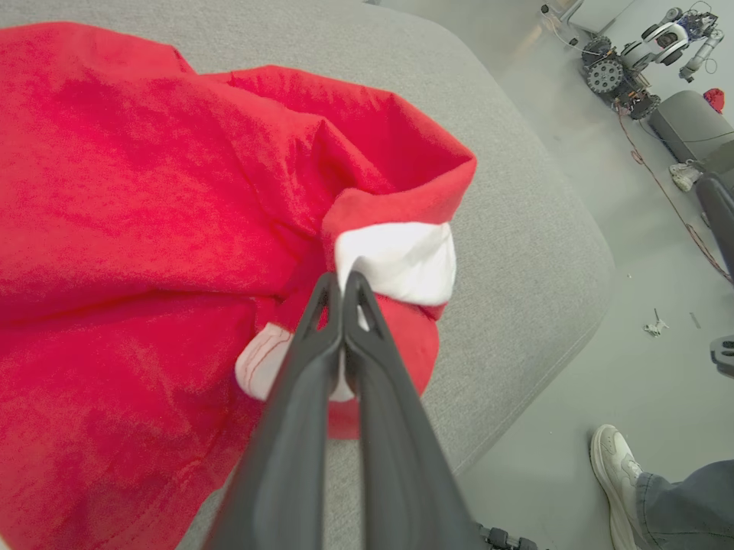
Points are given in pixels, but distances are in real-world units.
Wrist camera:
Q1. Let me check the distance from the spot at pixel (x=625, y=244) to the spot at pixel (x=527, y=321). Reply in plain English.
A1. Looks like 1.43 m.

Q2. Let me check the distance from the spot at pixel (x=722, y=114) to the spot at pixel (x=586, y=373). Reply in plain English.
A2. Looks like 2.48 m.

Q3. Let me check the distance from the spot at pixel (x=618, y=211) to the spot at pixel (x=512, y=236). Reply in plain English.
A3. Looks like 1.57 m.

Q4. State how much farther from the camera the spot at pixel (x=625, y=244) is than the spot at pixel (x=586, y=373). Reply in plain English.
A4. Just about 0.52 m.

